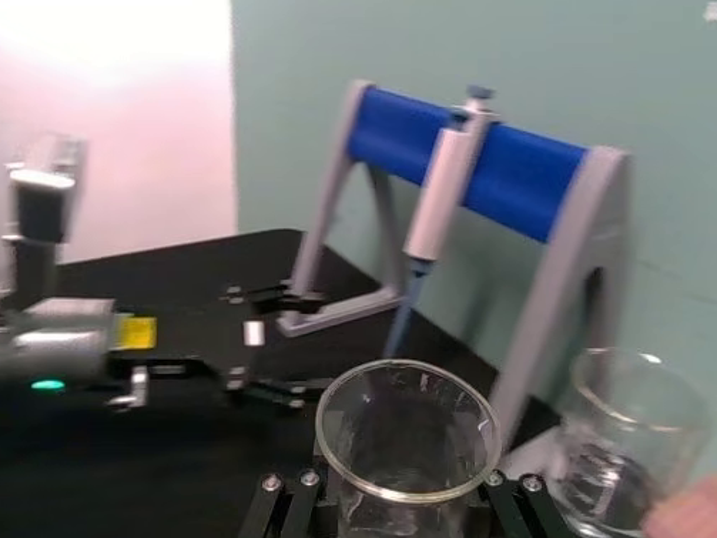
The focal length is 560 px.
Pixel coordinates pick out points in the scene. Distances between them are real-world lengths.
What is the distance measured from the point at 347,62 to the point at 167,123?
44.5 centimetres

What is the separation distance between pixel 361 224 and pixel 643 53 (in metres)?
0.44

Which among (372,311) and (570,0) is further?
(372,311)

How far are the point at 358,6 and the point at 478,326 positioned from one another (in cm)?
41.3

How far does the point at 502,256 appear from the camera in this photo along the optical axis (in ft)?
1.87

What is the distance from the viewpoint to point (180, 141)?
105.1 cm

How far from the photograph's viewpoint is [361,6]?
0.68 meters

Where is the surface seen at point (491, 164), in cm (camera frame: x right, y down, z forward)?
(10.0, -7.9, 42.1)

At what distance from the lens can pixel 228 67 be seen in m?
1.03

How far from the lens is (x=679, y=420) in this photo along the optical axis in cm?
40.0

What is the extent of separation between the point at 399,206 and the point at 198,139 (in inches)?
21.51

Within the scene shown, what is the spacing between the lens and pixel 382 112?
522 millimetres

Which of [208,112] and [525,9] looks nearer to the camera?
[525,9]

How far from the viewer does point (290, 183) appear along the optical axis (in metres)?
0.94

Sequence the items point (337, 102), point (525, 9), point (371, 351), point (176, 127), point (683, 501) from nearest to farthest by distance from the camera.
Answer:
point (683, 501), point (525, 9), point (371, 351), point (337, 102), point (176, 127)

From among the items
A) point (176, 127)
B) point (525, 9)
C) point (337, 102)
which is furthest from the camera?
point (176, 127)

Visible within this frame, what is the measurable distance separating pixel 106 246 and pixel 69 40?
14.51 inches

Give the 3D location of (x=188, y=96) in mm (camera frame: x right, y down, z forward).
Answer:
(-309, -315, 1021)

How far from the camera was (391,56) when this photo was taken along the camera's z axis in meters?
0.65

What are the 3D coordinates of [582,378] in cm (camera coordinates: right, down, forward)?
(16.8, 8.2, 41.7)

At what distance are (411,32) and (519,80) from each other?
0.548ft

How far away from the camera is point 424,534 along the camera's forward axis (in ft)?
0.49

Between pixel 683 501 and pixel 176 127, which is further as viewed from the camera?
pixel 176 127
